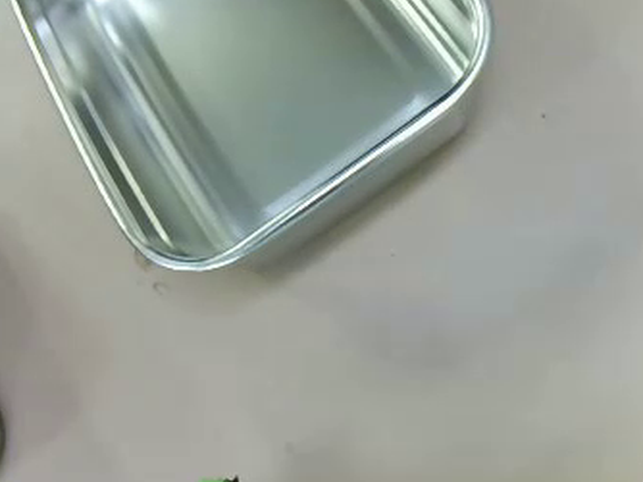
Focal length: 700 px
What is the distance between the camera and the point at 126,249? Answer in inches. Approximately 10.7in
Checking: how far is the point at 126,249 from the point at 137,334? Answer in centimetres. Approximately 3.4cm
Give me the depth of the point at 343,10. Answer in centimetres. Approximately 26.3cm
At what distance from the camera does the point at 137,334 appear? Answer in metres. Approximately 0.265m
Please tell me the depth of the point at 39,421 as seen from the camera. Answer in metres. Approximately 0.272m
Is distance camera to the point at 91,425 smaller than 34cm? Yes
